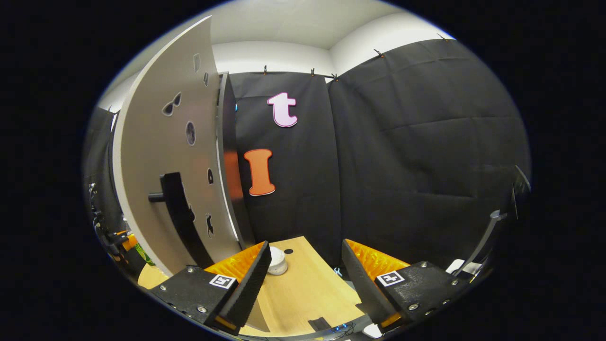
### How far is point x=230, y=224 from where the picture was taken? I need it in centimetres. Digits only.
37.8

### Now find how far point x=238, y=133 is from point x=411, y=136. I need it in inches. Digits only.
32.2

